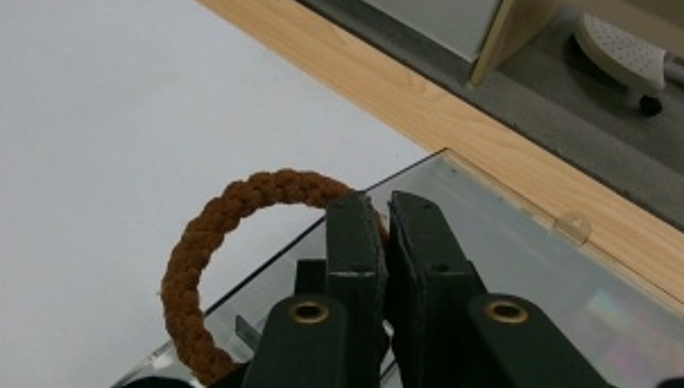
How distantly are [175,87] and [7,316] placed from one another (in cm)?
17.4

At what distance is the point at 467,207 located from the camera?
0.30 m

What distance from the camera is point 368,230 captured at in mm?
92

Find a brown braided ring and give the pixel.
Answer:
(198, 246)

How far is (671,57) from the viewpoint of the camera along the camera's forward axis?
6.030 feet

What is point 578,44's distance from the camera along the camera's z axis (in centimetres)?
169.7

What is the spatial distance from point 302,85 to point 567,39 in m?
1.80

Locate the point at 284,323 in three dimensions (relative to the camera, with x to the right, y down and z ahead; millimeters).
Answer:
(-8, 18, 68)

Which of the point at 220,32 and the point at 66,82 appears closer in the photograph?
the point at 66,82

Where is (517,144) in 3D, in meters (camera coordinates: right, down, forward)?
(0.136, -0.038, 0.383)

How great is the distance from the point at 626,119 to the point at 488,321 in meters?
1.75

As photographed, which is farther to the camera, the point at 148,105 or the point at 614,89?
the point at 614,89

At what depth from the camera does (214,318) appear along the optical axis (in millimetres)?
185

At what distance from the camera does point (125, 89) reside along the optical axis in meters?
0.32

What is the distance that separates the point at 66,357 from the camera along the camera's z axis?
20.5 centimetres

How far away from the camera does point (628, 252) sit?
32.7 centimetres

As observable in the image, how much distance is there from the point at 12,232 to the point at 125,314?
7.5cm

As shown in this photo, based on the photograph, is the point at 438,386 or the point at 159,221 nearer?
the point at 438,386
